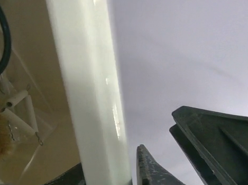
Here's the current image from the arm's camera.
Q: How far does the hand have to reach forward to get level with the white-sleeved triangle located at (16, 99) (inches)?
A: Approximately 4.7 in
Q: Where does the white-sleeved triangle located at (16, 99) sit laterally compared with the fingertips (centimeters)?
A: Left by 14.0 cm
